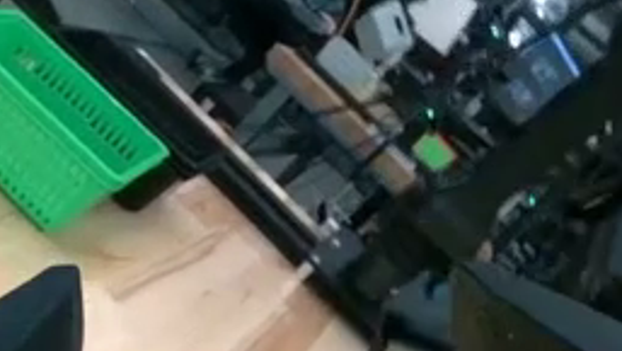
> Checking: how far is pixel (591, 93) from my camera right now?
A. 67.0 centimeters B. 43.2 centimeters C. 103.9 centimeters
A.
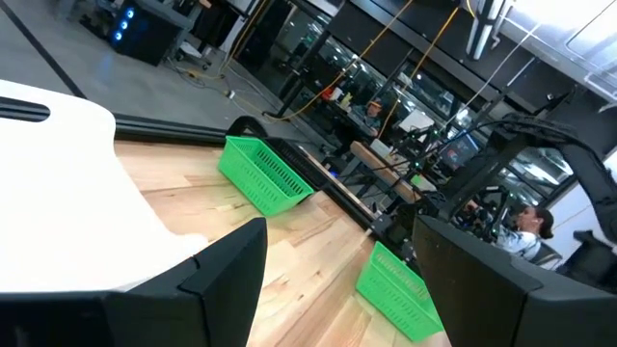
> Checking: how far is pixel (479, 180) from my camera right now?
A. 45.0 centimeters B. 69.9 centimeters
B.
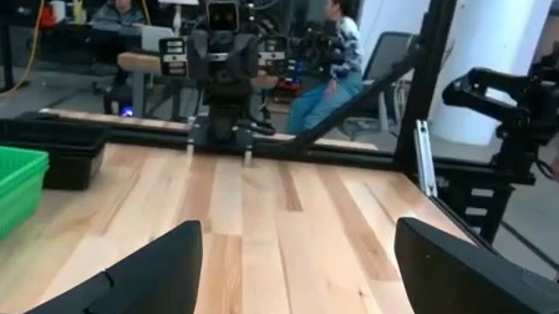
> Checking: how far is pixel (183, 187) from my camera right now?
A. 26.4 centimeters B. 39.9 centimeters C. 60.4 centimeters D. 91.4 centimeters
C.
